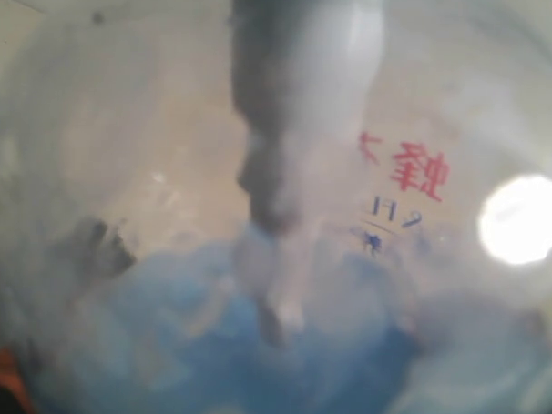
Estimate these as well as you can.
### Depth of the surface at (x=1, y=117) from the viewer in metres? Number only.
0.332

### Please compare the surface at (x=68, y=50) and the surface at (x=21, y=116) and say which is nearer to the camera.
surface at (x=21, y=116)

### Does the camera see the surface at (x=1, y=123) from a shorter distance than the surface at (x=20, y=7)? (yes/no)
yes

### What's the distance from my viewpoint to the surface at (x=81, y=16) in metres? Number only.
0.447

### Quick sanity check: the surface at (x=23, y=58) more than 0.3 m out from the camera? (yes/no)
yes

